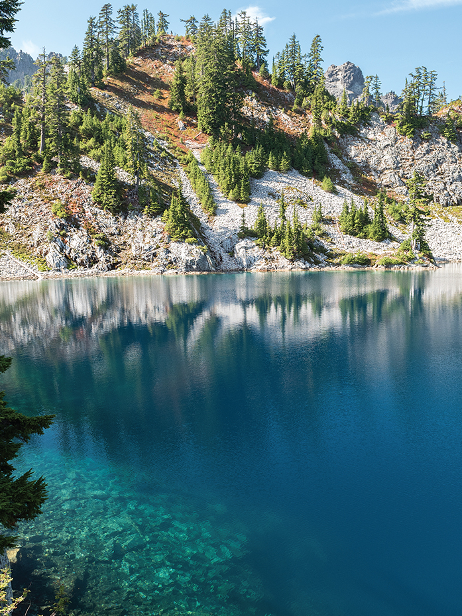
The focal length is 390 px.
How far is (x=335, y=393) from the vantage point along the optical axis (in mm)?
29500

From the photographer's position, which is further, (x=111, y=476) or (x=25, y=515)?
(x=111, y=476)

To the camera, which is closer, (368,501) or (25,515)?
(25,515)

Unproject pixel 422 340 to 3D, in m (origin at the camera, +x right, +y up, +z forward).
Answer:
(20.69, -3.52, 42.23)

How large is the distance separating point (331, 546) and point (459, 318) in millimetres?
44683

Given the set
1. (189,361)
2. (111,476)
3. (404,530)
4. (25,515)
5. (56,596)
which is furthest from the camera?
(189,361)

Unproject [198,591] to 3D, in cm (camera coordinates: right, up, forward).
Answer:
(-112, -978, 1348)

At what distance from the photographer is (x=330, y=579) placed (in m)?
13.9

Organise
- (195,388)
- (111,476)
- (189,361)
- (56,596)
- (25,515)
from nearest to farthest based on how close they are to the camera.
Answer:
(25,515), (56,596), (111,476), (195,388), (189,361)

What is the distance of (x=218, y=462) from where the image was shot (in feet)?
69.3

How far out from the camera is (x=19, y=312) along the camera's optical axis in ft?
185

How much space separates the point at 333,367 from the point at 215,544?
72.4 feet

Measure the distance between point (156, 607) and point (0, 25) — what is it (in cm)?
1828

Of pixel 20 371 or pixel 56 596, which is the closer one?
pixel 56 596

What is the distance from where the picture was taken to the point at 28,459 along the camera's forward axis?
868 inches

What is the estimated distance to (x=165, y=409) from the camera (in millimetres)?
27314

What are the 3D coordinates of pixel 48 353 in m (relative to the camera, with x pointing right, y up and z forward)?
(-18.62, -4.68, 39.81)

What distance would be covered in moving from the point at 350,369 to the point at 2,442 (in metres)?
29.2

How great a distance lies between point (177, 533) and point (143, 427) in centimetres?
959

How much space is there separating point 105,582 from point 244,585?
16.0 feet

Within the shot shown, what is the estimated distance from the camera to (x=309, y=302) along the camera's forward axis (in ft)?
204

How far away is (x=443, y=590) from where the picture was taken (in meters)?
13.5

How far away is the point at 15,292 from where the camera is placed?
72.5 meters
